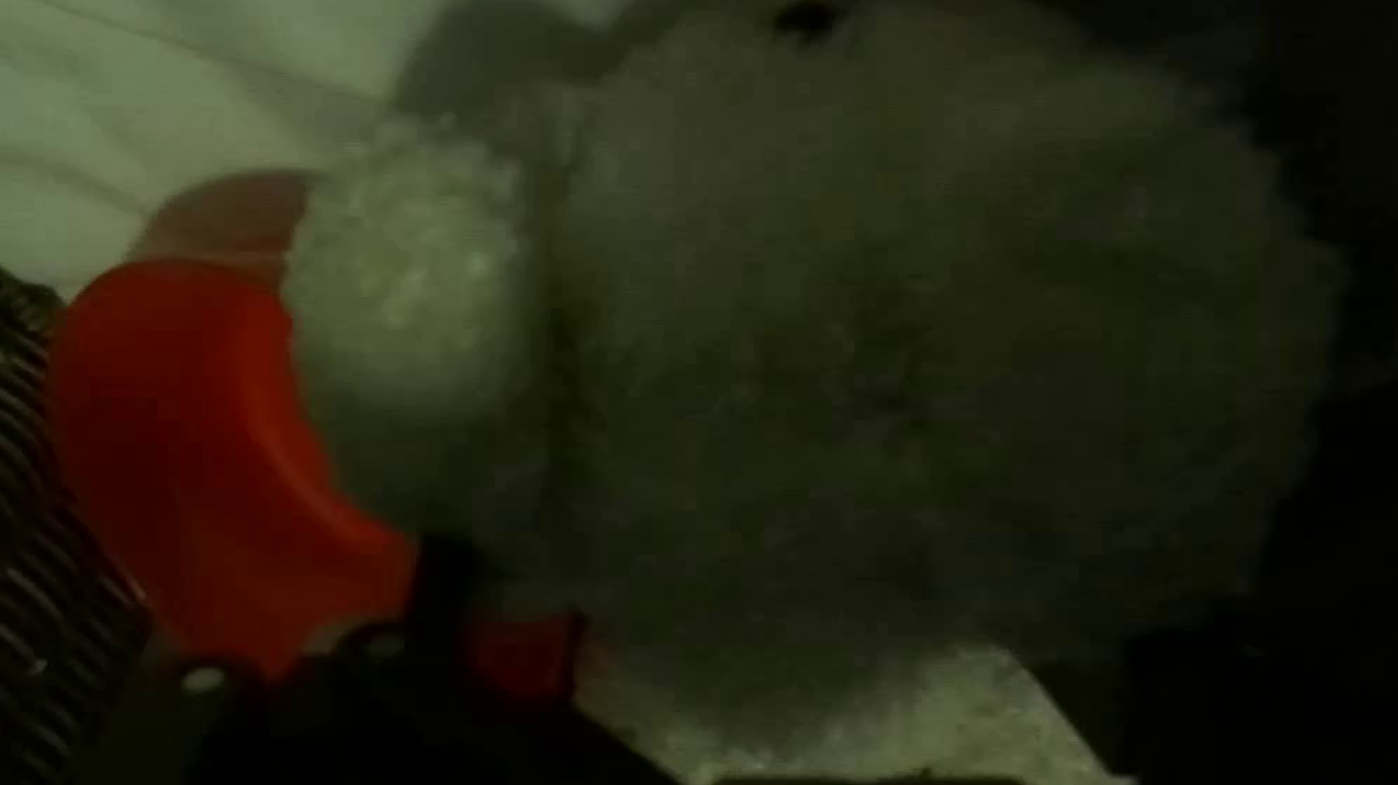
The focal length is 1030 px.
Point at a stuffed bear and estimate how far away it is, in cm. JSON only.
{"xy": [904, 333], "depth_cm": 10.8}
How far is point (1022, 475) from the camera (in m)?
0.11
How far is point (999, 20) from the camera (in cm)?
10.8
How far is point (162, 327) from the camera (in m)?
0.21
